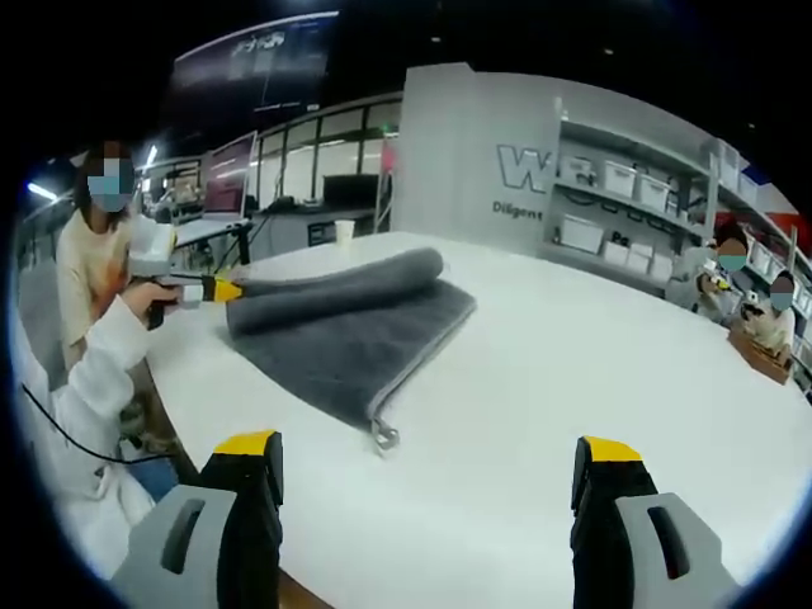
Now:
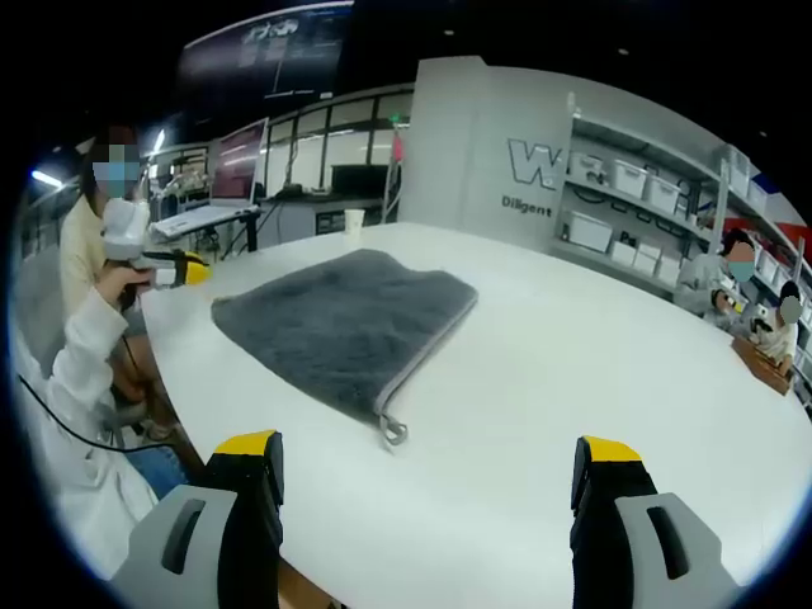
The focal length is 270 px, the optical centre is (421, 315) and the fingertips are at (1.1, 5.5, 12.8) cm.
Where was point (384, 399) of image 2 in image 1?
[377, 405]
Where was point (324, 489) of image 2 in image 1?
[319, 492]
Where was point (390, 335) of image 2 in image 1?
[385, 342]
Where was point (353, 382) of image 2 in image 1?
[346, 388]
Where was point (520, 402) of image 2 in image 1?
[515, 406]
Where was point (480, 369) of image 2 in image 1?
[475, 374]
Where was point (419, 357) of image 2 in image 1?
[414, 363]
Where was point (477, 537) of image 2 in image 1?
[472, 539]
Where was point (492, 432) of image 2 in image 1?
[486, 435]
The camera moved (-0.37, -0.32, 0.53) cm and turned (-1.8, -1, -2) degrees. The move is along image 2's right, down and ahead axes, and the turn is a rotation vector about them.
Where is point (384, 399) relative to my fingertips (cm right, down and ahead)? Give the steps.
Match in image 1: (377, 405)
Lens distortion: small
Corrected for the turn = (377, 405) rotated by (1.8, 1, 2) degrees = (379, 394)
Shift in x = 379 - 384 = -5 px, too small to triangulate
Depth: about 22.9 cm
Right of the camera: about -3.3 cm
Down from the camera: about 7.4 cm
From the fingertips = (right, down, depth) - fingertips = (-3.3, 7.4, 22.9) - (1.1, 5.5, 12.8) = (-4.4, 1.9, 10.1) cm
Would the fingertips close on that exact spot? no
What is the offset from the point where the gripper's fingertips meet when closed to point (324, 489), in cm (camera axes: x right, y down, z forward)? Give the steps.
Match in image 1: (319, 492)
Lens distortion: too large to triangulate
Depth: about 15.8 cm
Right of the camera: about -7.1 cm
Down from the camera: about 12.7 cm
From the fingertips = (right, down, depth) - fingertips = (-7.1, 12.7, 15.8) - (1.1, 5.5, 12.8) = (-8.2, 7.2, 3.0) cm
Would the fingertips close on that exact spot? no
